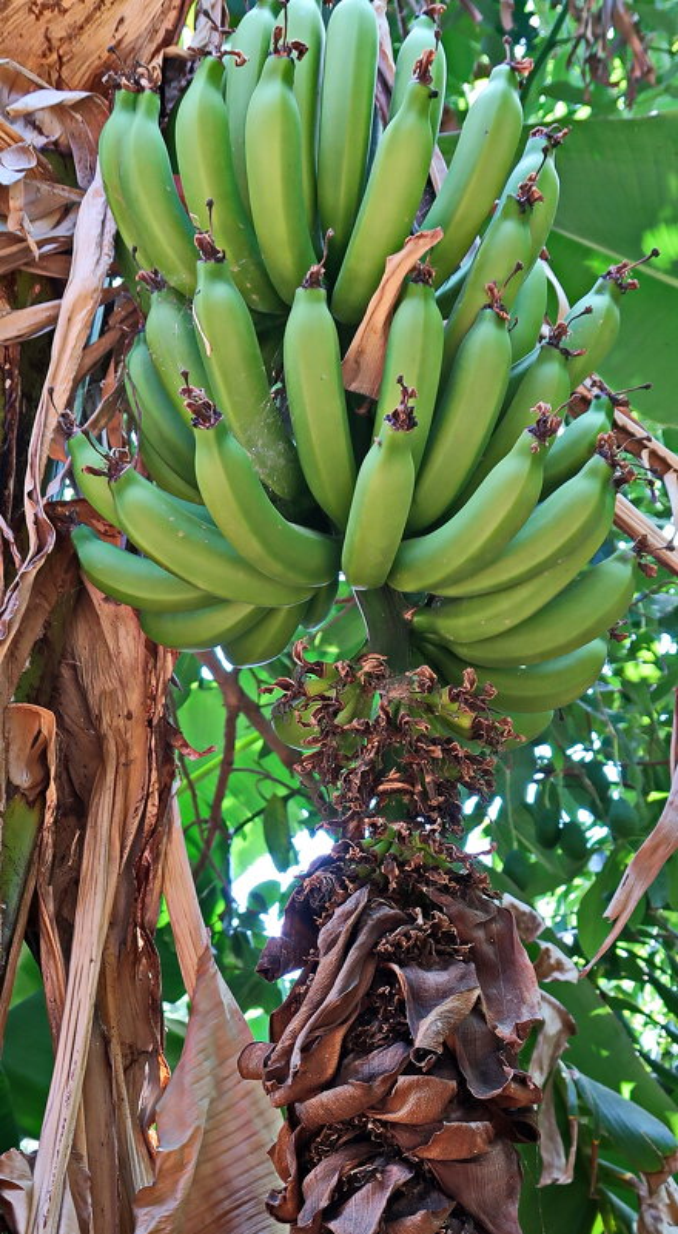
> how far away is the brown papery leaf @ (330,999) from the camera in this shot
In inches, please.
It's about 37.1 in away.
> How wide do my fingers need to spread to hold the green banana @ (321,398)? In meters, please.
Roughly 0.032 m.
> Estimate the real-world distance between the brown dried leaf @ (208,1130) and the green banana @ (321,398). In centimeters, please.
44.5 cm
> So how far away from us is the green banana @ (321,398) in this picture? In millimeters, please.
Looks like 1086 mm.
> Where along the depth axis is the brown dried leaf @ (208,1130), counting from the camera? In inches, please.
Estimated at 45.0 in.
